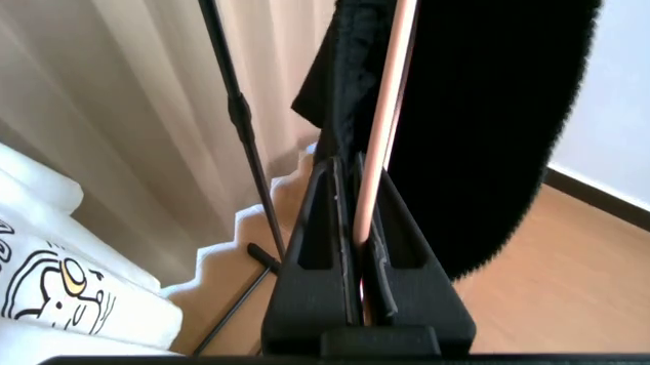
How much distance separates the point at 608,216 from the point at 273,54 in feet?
4.70

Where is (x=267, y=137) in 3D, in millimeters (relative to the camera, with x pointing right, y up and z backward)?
(-186, 143, -1061)

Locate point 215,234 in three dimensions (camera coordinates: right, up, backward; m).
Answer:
(-0.396, -0.187, -1.195)

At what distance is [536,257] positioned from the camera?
1242mm

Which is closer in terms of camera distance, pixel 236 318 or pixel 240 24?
pixel 240 24

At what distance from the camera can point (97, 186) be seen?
2.408 ft

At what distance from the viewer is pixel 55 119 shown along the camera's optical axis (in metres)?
0.60

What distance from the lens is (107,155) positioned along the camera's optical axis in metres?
0.72

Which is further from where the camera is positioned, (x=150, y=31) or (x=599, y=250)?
(x=599, y=250)

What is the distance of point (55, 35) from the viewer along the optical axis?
534 millimetres

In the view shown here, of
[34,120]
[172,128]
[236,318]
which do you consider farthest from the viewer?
[236,318]

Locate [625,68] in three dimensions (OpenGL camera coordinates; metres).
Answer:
(0.891, 0.339, -0.977)

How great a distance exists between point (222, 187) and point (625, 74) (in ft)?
4.20

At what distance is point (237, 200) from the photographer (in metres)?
1.17

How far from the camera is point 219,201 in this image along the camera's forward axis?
1107 millimetres

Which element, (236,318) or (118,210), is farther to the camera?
(236,318)

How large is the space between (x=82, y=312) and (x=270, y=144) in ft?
2.37

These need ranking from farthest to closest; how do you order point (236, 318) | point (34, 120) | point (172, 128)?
point (236, 318) → point (172, 128) → point (34, 120)

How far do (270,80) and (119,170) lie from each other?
44.5 cm

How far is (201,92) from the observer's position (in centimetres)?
80.6

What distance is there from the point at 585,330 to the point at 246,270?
1.17 meters

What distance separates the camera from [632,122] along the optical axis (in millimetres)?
1059

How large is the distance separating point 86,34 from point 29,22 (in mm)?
75
